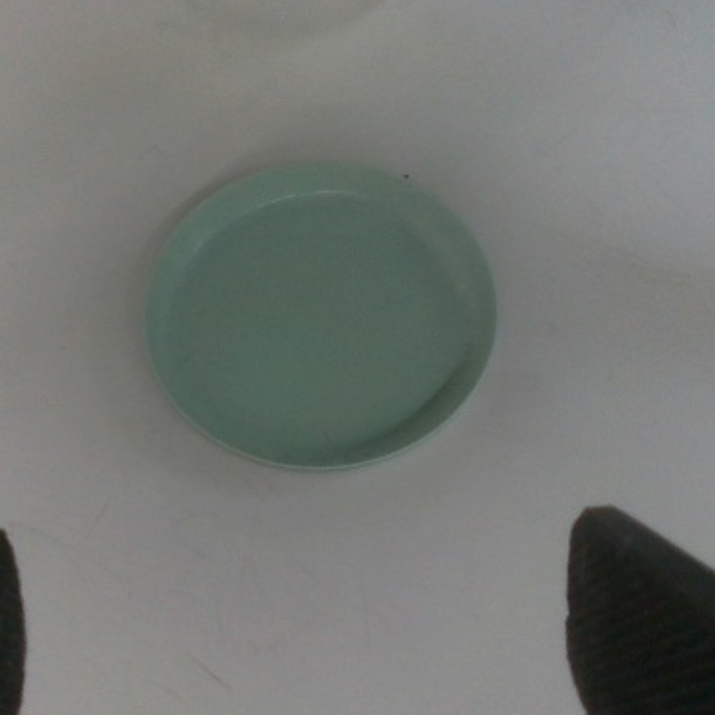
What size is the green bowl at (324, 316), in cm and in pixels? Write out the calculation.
Physical span ~ 19.2 cm
Opposite edges: (145, 315), (495, 315)
Apparent span = 495 - 145 = 350 px
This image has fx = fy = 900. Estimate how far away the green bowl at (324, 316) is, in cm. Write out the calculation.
Distance from the camera = focal length * physical span / apparent span = 900 * 19.2 / 350 = 49.4 cm
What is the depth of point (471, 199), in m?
0.544
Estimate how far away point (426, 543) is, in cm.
44.1
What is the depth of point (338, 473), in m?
0.462
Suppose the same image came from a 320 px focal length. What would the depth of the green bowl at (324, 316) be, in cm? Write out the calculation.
Distance from the camera = focal length * physical span / apparent span = 320 * 19.2 / 350 = 17.6 cm
